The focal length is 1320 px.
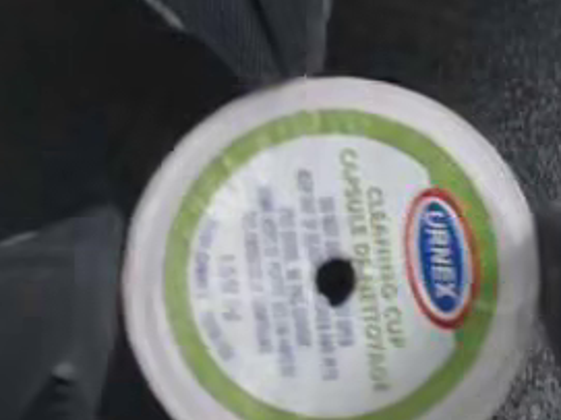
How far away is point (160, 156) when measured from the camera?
0.651 ft

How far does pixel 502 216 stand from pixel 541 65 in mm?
70

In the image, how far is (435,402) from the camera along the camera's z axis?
13.0cm

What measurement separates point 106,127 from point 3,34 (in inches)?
0.86

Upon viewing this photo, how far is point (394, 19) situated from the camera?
199 mm

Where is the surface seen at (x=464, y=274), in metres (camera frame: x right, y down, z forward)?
(0.018, 0.006, 0.132)

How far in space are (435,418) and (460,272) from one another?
15 millimetres

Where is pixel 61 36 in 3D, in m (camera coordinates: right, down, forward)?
(-0.033, -0.027, 0.203)

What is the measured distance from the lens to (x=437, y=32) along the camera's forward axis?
198 mm

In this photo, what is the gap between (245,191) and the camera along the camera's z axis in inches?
5.29

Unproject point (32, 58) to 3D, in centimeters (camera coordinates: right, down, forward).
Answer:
(-3.8, -2.3, 20.2)

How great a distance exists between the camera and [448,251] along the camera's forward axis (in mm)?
132

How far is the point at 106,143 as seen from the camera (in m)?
0.199

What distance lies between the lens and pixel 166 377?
5.19 inches

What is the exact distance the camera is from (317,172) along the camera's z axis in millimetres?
134
